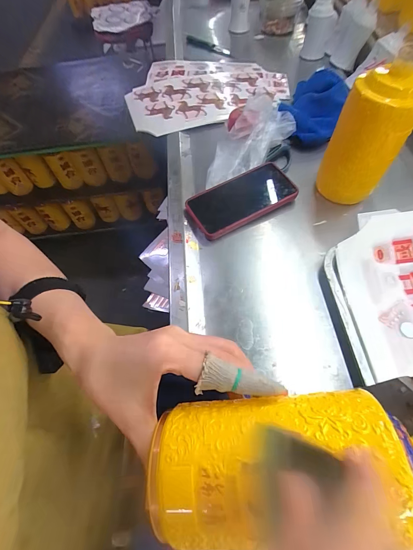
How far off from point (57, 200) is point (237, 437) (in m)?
1.170

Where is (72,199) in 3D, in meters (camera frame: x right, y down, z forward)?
(-0.529, -0.300, 1.090)

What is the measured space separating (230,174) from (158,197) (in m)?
0.718

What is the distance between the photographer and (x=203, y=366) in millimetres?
191

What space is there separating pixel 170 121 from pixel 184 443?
56.1 centimetres

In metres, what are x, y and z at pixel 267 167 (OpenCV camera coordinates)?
(0.100, -0.177, 0.453)

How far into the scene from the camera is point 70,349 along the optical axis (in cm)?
23.0

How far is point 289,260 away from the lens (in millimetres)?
385

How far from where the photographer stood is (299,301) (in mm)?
354

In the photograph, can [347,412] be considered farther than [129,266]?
No

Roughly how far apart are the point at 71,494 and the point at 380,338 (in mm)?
375

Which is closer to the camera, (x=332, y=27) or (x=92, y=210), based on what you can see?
(x=332, y=27)

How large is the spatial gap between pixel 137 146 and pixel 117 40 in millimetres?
880

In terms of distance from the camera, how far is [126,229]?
121.7cm

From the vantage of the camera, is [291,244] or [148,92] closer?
[291,244]

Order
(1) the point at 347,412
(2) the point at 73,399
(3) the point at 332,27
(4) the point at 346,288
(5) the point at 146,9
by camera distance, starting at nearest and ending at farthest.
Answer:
(1) the point at 347,412 < (2) the point at 73,399 < (4) the point at 346,288 < (3) the point at 332,27 < (5) the point at 146,9

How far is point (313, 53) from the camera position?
31.75 inches

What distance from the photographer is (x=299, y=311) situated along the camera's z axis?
34.8 centimetres

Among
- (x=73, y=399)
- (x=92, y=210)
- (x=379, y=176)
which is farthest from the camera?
(x=92, y=210)

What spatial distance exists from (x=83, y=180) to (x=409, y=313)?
3.493ft

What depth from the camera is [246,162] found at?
46.4 cm

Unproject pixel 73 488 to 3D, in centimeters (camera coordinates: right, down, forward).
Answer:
(-13.6, 21.8, 28.2)

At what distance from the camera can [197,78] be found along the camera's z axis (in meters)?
0.630
